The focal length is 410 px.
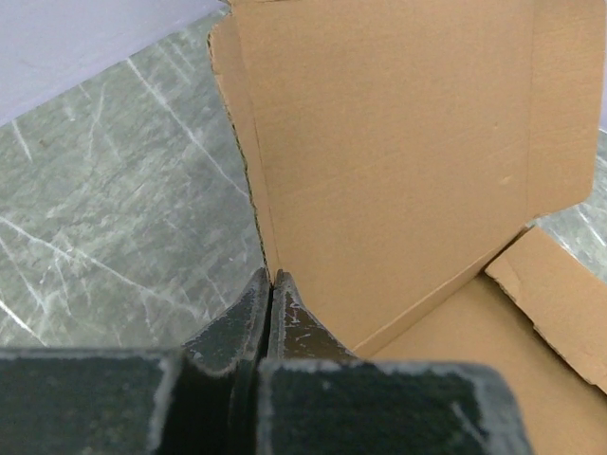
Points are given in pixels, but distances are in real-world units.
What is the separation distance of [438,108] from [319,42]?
8.4cm

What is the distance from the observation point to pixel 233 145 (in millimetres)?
438

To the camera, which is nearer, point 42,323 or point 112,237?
point 42,323

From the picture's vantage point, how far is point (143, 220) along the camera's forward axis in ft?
1.223

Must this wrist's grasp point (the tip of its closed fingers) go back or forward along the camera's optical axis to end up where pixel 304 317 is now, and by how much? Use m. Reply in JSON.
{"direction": "back", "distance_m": 0.050}

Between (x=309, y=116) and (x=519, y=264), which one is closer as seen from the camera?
(x=309, y=116)

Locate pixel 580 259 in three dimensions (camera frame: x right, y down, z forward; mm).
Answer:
(280, 32, 416)

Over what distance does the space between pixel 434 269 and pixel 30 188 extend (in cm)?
36.4

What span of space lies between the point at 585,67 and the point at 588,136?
0.159 ft

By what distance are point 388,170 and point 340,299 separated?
7.1 centimetres

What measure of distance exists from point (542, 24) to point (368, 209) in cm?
15.6

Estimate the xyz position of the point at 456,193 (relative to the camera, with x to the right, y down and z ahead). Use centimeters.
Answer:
(9.3, -2.0, 25.2)

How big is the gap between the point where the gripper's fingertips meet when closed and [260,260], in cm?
22.1

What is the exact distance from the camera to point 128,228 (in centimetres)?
36.6

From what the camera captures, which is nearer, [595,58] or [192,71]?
[595,58]

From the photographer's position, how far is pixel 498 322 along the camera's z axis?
1.124 feet

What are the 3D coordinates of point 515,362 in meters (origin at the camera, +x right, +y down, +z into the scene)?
(0.169, 0.108, 0.328)

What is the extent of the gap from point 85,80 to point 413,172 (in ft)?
1.369

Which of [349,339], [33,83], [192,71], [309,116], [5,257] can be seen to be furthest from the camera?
[192,71]

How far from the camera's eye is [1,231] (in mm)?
347

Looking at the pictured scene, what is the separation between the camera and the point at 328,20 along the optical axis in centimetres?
16.5

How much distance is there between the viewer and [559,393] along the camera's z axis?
316 mm

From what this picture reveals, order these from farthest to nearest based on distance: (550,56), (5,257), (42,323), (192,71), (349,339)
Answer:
(192,71) > (5,257) > (42,323) > (550,56) > (349,339)

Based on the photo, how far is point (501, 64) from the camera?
0.237 meters

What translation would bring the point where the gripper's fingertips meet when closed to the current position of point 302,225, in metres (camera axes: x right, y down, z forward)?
(0.009, -0.019, 0.035)

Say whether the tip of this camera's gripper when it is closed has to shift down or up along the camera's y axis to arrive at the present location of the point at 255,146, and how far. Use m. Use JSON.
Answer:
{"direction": "up", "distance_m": 0.050}

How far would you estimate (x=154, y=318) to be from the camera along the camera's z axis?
0.325 metres
